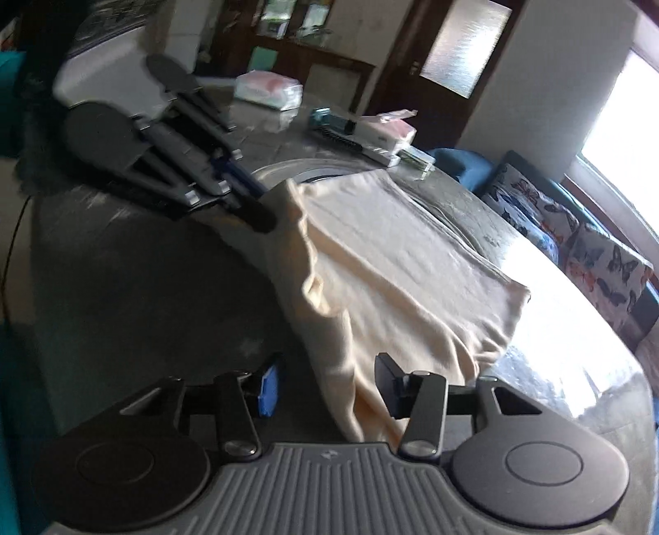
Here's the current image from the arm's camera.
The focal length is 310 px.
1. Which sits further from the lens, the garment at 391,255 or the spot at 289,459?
Probably the garment at 391,255.
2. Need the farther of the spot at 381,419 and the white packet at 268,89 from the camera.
The white packet at 268,89, I'd say.
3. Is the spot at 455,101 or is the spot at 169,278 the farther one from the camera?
My answer is the spot at 455,101.
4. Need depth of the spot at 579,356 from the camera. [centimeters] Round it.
About 31 cm from the camera.
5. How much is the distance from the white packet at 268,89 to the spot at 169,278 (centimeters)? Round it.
They're about 51 cm apart.
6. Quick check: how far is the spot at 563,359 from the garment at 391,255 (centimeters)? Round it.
About 26 cm, straight-line.
